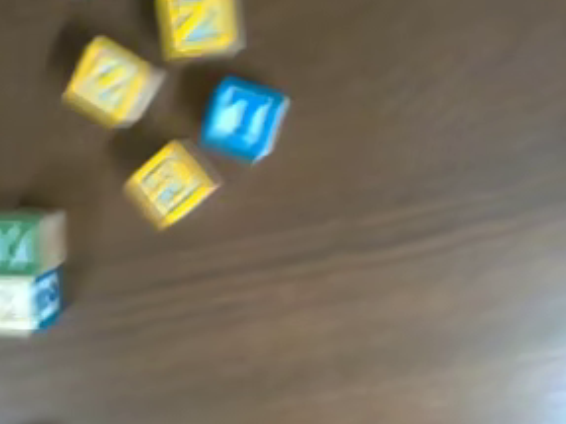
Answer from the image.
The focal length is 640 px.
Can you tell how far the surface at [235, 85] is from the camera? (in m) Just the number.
0.308
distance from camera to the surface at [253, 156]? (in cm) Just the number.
31.9
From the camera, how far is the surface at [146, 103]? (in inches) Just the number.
13.3
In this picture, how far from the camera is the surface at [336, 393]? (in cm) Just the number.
35.4
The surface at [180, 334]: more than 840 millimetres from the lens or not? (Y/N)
N
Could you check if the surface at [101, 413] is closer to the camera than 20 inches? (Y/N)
Y
